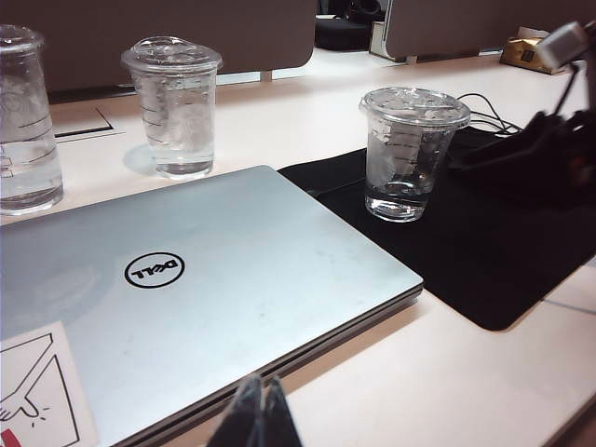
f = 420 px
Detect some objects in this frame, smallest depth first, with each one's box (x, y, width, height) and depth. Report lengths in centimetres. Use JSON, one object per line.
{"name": "silver laptop", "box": [0, 167, 422, 279], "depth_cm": 28.1}
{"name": "clear plastic cup", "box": [359, 88, 110, 135], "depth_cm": 35.6}
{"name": "black mouse pad", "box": [279, 129, 317, 202], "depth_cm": 37.6}
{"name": "clear plastic cup", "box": [0, 24, 63, 191], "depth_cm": 37.8}
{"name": "clear plastic cup", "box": [122, 36, 100, 144], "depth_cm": 40.1}
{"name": "gold tissue box", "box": [500, 37, 64, 37], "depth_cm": 106.9}

